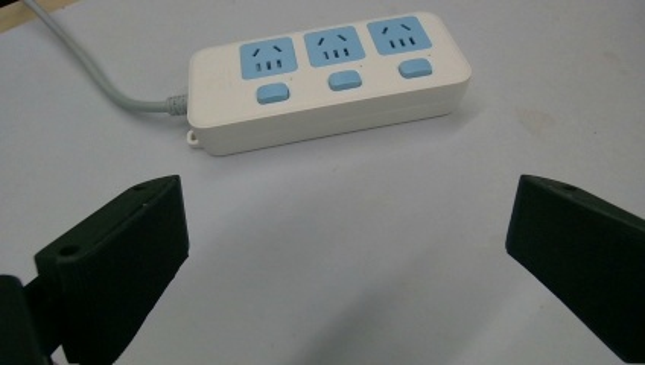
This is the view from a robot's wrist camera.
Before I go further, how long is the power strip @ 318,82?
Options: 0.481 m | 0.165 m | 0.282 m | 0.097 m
0.165 m
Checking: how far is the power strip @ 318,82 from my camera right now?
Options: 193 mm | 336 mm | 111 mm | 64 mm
193 mm
